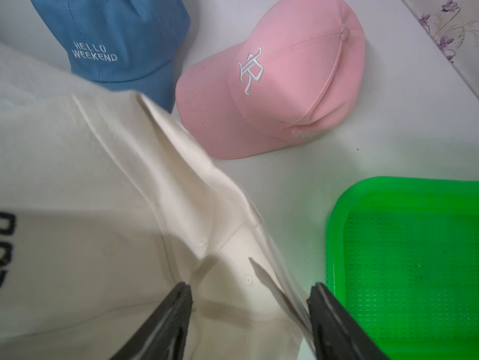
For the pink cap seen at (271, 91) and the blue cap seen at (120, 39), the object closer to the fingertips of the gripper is the pink cap.
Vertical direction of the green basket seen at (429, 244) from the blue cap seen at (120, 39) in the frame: down
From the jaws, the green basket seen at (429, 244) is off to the right as seen in the photo.
